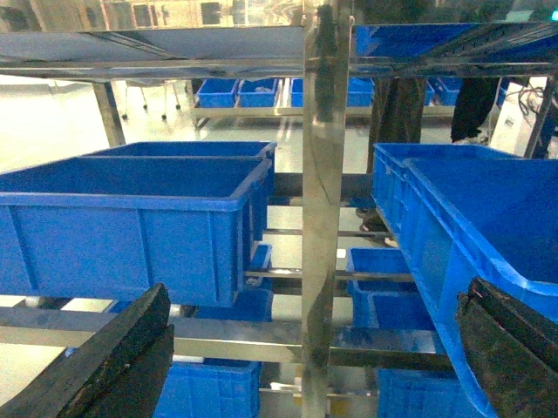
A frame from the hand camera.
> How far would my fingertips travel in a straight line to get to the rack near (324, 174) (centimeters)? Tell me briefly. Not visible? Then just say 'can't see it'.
About 24.9 cm.
